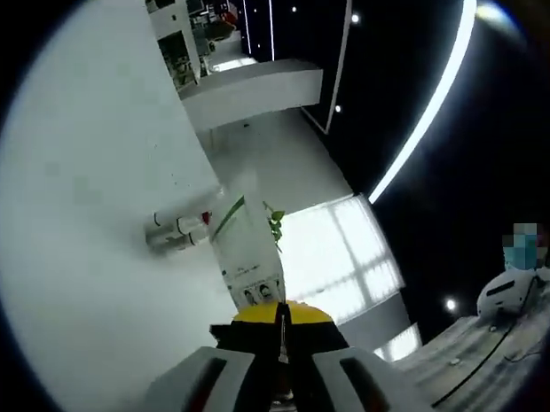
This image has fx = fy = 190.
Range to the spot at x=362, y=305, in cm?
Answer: 210.2 cm.
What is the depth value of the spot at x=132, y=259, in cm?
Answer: 23.0 cm.
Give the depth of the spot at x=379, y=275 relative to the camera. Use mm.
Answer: 2260 mm.
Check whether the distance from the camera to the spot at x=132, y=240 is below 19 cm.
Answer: No.
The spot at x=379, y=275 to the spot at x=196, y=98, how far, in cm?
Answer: 358.0 cm.
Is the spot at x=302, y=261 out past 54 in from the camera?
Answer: Yes.
